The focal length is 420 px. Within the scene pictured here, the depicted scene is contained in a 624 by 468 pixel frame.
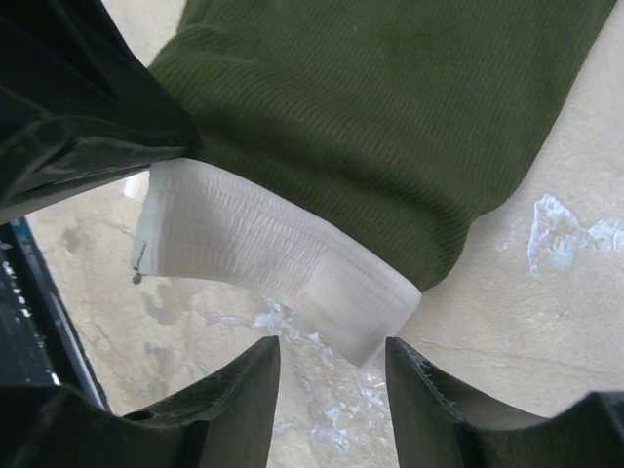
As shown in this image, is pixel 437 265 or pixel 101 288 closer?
pixel 437 265

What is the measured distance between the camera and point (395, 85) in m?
0.155

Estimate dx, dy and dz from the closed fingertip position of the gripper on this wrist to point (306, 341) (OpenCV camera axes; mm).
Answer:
(-9, 14, 56)

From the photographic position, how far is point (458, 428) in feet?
0.199

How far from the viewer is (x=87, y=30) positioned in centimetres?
9.9

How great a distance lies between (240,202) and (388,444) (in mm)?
136

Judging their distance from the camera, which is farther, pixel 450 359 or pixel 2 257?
pixel 2 257

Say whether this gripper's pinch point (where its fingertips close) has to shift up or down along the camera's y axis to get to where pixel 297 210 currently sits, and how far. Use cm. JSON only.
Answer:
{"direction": "up", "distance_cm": 4.6}

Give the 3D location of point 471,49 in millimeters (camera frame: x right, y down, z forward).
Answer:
(60, -70, 157)

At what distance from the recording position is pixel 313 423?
205 millimetres

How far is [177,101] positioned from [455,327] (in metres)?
0.139

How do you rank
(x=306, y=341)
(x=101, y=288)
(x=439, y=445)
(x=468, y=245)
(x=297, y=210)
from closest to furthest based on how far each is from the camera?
(x=439, y=445) < (x=297, y=210) < (x=468, y=245) < (x=306, y=341) < (x=101, y=288)

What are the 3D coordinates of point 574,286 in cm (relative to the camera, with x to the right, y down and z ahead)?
(10.5, 2.1, 16.2)

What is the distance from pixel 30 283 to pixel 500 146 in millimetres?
260

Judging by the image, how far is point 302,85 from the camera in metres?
0.144

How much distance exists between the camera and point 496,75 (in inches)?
6.13

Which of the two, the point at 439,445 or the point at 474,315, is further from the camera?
the point at 474,315

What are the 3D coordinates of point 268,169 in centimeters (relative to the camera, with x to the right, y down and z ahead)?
(-1.4, -2.2, 14.2)

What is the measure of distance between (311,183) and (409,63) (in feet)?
0.201

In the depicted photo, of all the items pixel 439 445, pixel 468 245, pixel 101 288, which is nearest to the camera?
pixel 439 445

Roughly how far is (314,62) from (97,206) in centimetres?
14.8

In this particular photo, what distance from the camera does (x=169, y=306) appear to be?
22.4 centimetres

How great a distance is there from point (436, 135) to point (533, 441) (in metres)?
0.128

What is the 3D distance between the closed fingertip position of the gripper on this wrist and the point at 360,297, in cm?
1.9

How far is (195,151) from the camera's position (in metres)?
0.133

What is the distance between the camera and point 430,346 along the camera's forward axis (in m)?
0.183

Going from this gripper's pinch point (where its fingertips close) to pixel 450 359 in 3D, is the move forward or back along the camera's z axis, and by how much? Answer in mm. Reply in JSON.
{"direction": "forward", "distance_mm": 35}
